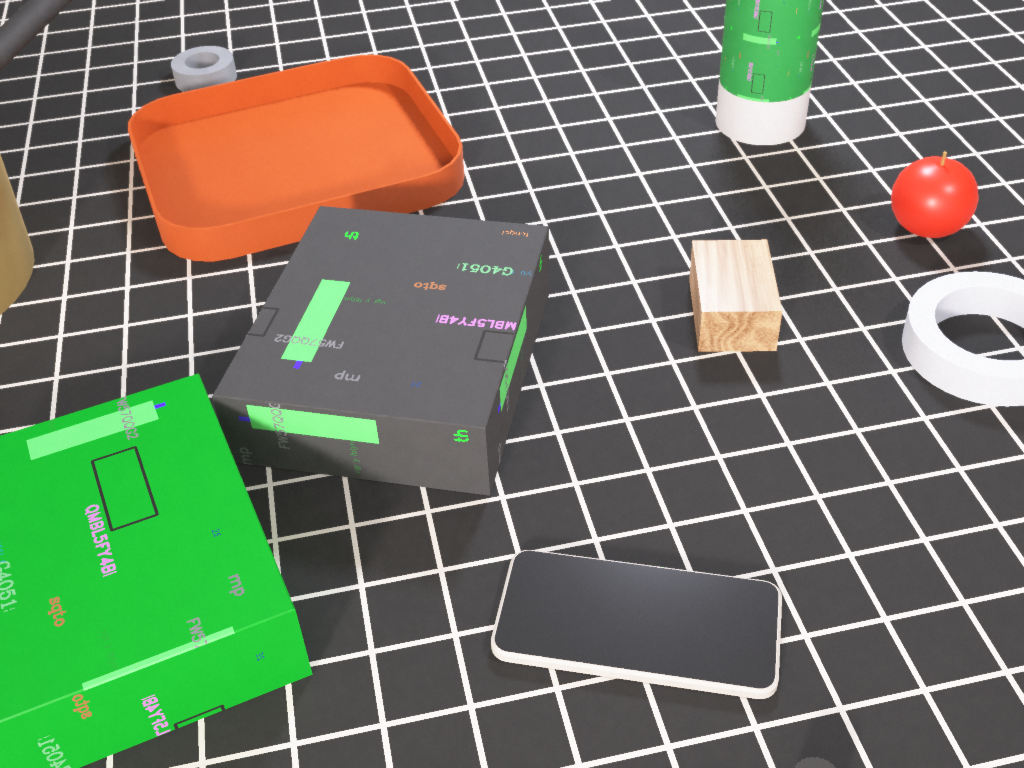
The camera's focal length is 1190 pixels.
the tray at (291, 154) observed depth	100.4 centimeters
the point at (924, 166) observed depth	86.1 centimeters
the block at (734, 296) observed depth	79.1 centimeters
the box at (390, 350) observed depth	72.7 centimeters
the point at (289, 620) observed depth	59.0 centimeters
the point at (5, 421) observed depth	77.8 centimeters
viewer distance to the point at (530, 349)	80.0 centimeters
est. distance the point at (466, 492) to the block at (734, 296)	22.8 centimeters
